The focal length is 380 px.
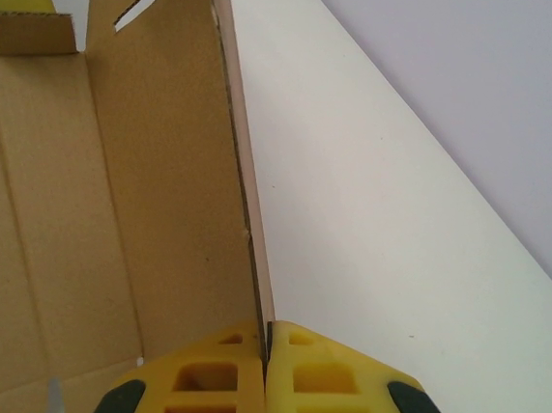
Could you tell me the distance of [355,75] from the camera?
1.610 ft

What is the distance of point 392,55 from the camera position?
51.8 cm

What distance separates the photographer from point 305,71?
1.435ft

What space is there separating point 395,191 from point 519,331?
20.3 cm

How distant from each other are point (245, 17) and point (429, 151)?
0.28 m

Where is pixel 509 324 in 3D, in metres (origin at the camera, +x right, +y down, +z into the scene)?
(0.253, 0.128, 0.412)

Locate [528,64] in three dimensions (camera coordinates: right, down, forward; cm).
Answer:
(28.2, -15.9, 42.2)

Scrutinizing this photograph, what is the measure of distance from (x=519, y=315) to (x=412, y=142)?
235 mm

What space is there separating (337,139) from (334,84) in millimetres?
89

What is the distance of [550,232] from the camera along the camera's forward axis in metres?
0.48

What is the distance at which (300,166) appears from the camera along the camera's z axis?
14.18 inches

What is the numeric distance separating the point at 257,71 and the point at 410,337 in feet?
0.97

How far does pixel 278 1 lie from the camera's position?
48.2 centimetres

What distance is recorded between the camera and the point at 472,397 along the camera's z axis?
33.6 cm

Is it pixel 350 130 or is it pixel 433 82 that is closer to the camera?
pixel 350 130

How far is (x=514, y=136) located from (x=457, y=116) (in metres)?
0.07

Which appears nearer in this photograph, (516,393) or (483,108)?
(516,393)

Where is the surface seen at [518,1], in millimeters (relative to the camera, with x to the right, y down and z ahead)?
(260, -220, 404)

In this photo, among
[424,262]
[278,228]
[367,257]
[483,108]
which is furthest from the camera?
[483,108]

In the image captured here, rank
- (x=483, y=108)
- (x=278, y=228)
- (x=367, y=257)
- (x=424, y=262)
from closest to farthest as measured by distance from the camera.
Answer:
(x=278, y=228) < (x=367, y=257) < (x=424, y=262) < (x=483, y=108)

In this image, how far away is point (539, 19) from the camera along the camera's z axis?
0.40 meters

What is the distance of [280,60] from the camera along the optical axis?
0.42 meters

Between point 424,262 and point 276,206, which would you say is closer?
point 276,206
